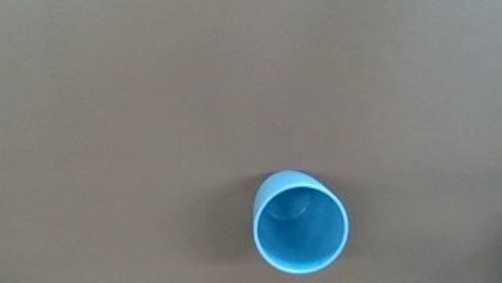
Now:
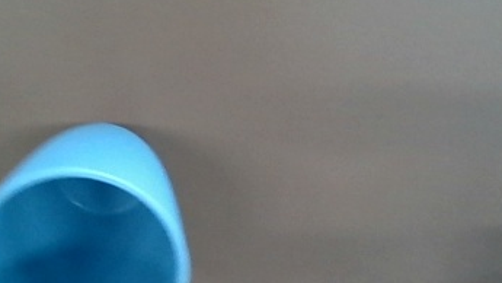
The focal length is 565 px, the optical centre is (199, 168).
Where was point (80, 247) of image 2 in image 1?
[282, 232]
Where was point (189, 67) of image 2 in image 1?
[329, 139]
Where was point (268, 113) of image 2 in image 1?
[370, 158]
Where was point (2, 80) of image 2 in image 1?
[236, 153]
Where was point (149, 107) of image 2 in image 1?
[309, 160]
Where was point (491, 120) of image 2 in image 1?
[492, 153]
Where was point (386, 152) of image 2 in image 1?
[436, 174]
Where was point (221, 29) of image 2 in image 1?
[344, 119]
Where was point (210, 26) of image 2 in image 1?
[338, 118]
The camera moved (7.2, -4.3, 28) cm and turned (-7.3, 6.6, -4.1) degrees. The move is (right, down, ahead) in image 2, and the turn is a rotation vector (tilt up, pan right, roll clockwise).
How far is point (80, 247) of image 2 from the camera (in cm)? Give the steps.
In image 1: (282, 232)
Lens distortion: small
With the camera's turn undone = (282, 232) rotated by (7.3, -6.6, 4.1) degrees = (214, 163)
Disparity in x = 214 - 80 = 134 px
Pixels from centre = 214 - 199 = 15 px
Depth = (focal length * move right - pixels from centre * move ahead) / disparity = (565 * 7.2 - 15 * 28) / 134 = (4068 - 420) / 134 = 3648 / 134 = 27.2 cm
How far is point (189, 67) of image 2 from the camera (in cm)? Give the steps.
In image 1: (329, 139)
Lens distortion: small
With the camera's turn undone = (329, 139) rotated by (7.3, -6.6, 4.1) degrees = (268, 74)
Disparity in x = 268 - 189 = 79 px
Pixels from centre = 268 - 199 = 69 px
Depth = (focal length * move right - pixels from centre * move ahead) / disparity = (565 * 7.2 - 69 * 28) / 79 = (4068 - 1932) / 79 = 2136 / 79 = 27.0 cm
